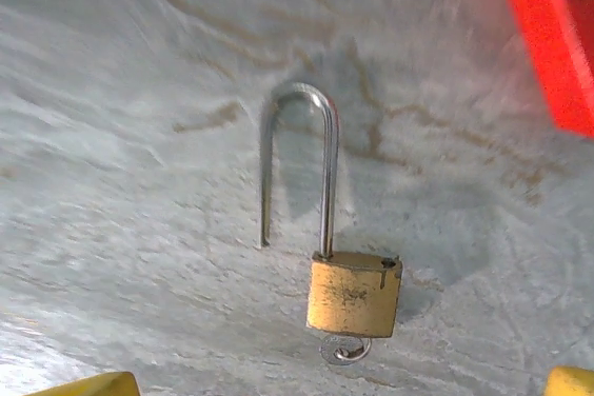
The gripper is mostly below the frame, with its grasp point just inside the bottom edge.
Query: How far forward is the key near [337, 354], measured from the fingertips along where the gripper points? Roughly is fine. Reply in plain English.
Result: The forward distance from the fingertips along the tool axis to the key near [337, 354] is 5 centimeters.
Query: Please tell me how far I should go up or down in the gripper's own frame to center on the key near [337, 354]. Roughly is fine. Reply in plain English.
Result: The TCP, moving up or down in the end effector's frame to center on the key near [337, 354], needs to go 4 centimeters down.
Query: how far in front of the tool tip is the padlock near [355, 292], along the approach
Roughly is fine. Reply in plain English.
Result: The along-axis distance from the fingertips to the padlock near [355, 292] works out to 4 centimeters.
